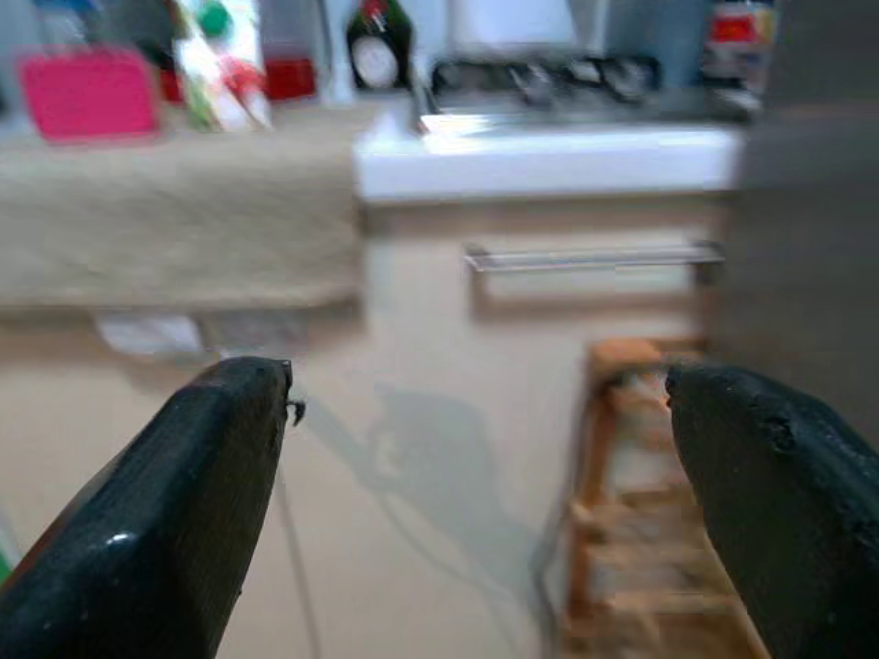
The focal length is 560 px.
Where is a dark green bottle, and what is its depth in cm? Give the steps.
Location: (379, 28)
Edge pixels: (348, 45), (412, 45)
Apparent span = 412 - 348 = 64 px
Real span: about 8.9 cm
Depth = focal length * real span / apparent span = 560 * 8.9 / 64 = 77.9 cm
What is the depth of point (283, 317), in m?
0.445
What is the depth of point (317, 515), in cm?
55.8
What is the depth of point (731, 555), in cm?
8.2
